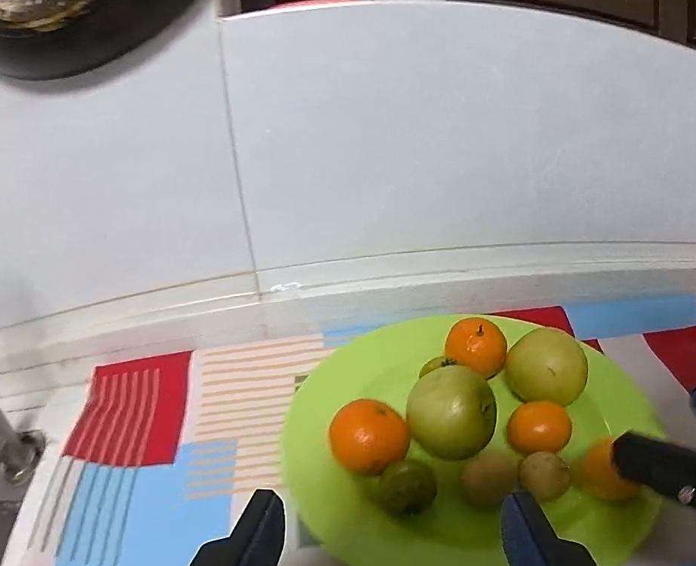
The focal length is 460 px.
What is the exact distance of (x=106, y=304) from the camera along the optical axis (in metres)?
0.34

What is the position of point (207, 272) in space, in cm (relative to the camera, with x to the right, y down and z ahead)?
(-10.4, -1.1, 33.5)

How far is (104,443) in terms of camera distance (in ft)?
0.86

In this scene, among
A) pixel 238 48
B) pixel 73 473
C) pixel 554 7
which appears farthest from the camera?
pixel 554 7

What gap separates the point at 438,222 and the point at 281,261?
0.12 m

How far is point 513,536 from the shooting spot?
0.09 m

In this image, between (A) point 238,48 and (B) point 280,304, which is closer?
(A) point 238,48

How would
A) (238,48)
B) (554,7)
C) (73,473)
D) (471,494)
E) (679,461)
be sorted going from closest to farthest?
1. (679,461)
2. (471,494)
3. (73,473)
4. (238,48)
5. (554,7)

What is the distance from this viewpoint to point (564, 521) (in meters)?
0.18

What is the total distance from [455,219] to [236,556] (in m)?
0.29

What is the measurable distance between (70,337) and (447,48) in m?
0.35

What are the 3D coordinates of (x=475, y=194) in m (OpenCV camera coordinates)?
(0.090, -0.067, 0.324)

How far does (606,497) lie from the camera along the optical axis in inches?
6.98

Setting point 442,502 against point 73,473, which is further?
point 73,473

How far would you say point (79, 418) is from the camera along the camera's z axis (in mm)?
285

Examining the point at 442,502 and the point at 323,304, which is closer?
the point at 442,502

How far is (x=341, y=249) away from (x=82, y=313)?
0.22 meters

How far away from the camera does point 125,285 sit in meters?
0.33

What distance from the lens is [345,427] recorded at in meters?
0.22

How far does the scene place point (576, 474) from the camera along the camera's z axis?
0.21 metres

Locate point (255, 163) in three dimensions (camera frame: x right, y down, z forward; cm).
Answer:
(-6.2, -8.2, 30.2)

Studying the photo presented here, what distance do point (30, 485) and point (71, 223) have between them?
196mm

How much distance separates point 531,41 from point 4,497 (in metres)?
0.50
